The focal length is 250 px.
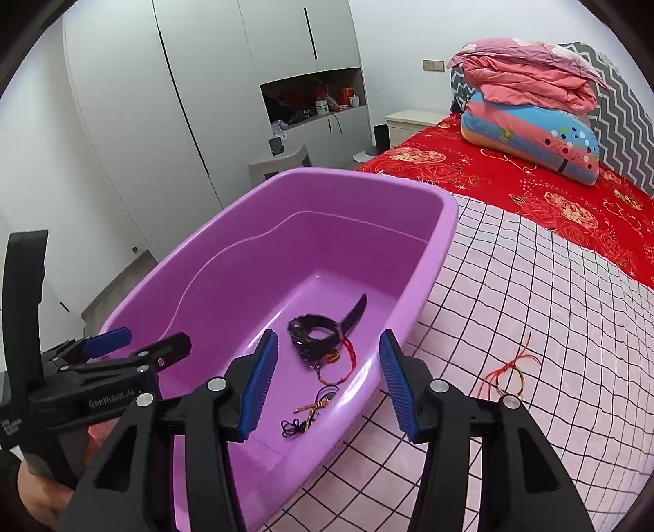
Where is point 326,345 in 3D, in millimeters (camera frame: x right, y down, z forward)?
(-3, 86, 321)

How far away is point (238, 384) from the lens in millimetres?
85

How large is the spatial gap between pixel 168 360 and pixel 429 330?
31.7 cm

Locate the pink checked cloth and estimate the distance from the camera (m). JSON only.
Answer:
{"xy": [531, 287], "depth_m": 0.337}

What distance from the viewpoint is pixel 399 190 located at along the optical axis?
26.1 cm

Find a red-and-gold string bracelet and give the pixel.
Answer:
(510, 377)

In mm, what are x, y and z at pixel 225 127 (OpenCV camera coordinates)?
(-598, -878, 1171)

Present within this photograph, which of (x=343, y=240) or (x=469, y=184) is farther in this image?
(x=469, y=184)

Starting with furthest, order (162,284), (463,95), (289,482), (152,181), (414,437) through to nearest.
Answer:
(463,95) → (152,181) → (162,284) → (289,482) → (414,437)

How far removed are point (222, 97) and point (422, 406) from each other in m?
1.586

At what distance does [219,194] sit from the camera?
136.9 centimetres

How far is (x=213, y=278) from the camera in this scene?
0.295 m

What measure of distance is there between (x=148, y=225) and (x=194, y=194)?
1.060ft

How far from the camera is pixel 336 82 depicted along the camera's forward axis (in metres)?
1.795

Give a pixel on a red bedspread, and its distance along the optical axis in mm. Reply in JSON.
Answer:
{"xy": [510, 180], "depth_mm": 604}

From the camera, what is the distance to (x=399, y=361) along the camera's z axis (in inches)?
3.97

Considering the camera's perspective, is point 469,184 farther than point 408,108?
No

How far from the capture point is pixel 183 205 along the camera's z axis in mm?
1232

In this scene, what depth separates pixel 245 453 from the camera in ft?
0.825

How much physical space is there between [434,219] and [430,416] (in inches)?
8.65
